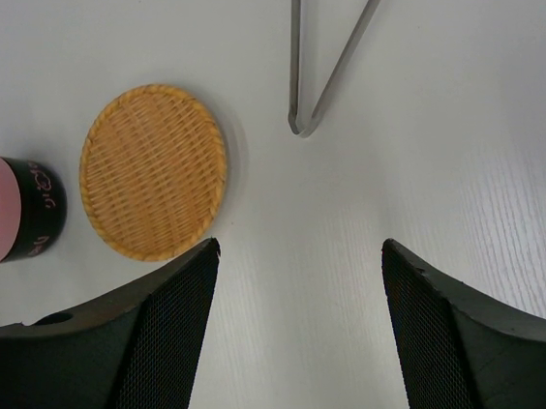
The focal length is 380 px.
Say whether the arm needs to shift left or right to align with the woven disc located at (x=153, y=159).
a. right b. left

b

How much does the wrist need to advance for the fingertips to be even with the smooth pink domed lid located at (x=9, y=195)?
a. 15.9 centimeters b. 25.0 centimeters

a

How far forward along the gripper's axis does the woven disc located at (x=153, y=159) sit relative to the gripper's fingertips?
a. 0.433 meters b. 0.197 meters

b

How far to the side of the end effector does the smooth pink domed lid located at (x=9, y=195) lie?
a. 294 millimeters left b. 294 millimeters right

a

